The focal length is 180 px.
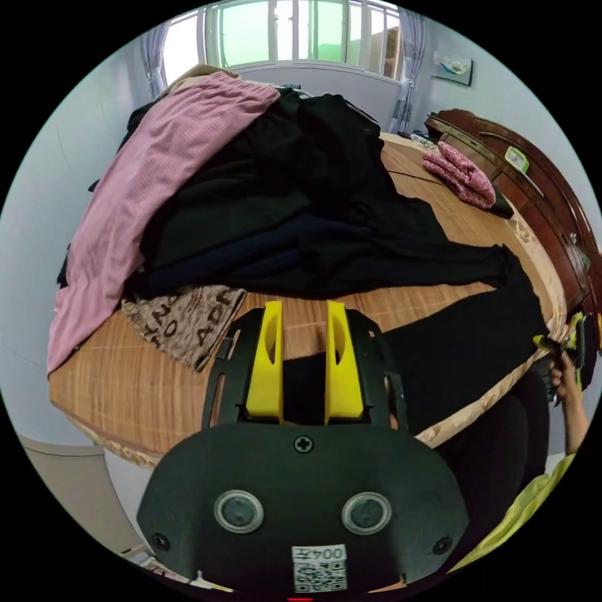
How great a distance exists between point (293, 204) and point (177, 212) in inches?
10.01

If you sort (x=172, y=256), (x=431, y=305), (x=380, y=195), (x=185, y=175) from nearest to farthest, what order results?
1. (x=185, y=175)
2. (x=172, y=256)
3. (x=431, y=305)
4. (x=380, y=195)

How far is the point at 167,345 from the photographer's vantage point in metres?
0.30

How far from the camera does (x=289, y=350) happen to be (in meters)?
0.33

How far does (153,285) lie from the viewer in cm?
33.4

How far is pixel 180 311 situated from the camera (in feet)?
1.18

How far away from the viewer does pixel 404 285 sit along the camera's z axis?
0.41 m

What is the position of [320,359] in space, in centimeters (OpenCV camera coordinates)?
(3.1, 9.7, 32.2)

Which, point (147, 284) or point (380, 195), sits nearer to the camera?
point (147, 284)

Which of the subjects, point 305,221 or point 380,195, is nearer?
point 305,221

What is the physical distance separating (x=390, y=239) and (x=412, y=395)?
41.1 cm

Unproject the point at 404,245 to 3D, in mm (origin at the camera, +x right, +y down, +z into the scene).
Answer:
(293, -179, 446)

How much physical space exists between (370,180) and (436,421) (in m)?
0.62

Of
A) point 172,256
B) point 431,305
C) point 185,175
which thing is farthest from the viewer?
point 431,305

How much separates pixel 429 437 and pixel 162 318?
0.66m

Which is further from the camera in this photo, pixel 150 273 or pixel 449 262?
pixel 449 262

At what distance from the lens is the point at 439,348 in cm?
33.0

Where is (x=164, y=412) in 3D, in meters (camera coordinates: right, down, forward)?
(-0.289, 0.218, 0.259)

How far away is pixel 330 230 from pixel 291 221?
0.09 m

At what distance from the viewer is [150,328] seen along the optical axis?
33.1 cm

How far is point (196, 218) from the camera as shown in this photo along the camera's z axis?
30.0 centimetres

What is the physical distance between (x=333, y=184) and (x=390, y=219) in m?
0.24

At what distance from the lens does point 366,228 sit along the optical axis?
433 millimetres
